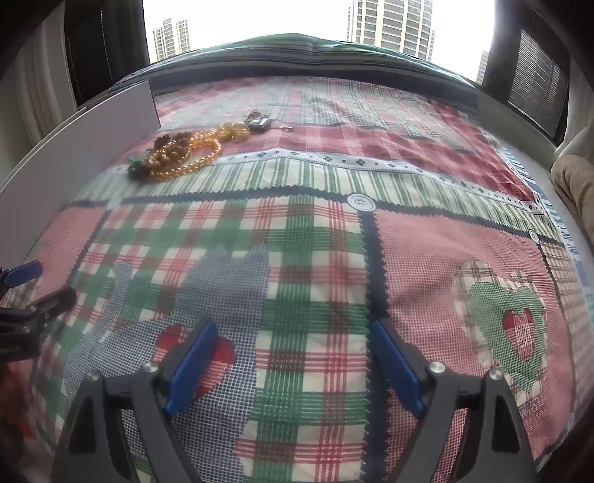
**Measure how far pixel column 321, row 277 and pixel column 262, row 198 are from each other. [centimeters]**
approximately 8 cm

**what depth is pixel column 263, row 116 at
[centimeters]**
approximately 28 cm

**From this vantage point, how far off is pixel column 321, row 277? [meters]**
approximately 0.13 m

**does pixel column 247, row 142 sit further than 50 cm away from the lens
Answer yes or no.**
no

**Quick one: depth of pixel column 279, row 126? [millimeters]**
approximately 269 mm

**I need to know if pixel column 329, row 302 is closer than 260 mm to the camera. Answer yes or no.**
yes

